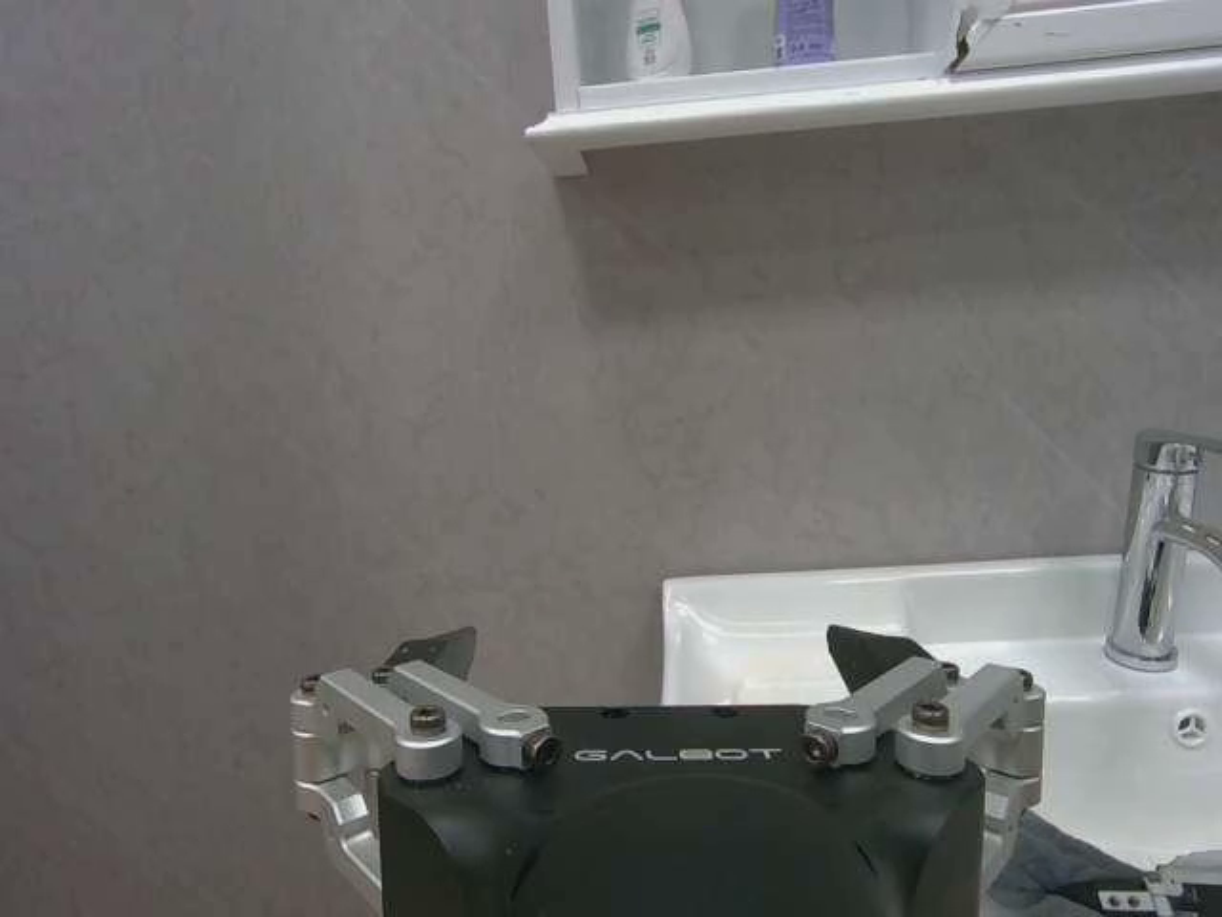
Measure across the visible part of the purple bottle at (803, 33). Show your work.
Actual size ≈ 4.1 cm
Edges: (776, 33), (833, 33)
Size in pixels = 833 − 776 = 57 px
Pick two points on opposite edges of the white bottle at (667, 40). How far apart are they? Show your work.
Actual size ≈ 4.4 cm
Edges: (629, 40), (690, 40)
Size in pixels = 690 − 629 = 61 px
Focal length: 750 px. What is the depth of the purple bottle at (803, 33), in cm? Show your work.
Distance from the camera = focal length × actual size / size in pixels = 750 × 4.1 / 57 = 53.9 cm
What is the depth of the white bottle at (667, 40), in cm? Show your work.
Distance from the camera = focal length × actual size / size in pixels = 750 × 4.4 / 61 = 54.1 cm
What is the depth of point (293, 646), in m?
0.748
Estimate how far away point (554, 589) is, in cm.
72.0
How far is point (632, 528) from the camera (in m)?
0.703
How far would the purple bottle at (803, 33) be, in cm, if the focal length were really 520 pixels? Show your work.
Distance from the camera = focal length × actual size / size in pixels = 520 × 4.1 / 57 = 37.4 cm
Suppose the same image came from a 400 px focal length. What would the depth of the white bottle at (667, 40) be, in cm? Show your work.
Distance from the camera = focal length × actual size / size in pixels = 400 × 4.4 / 61 = 28.9 cm
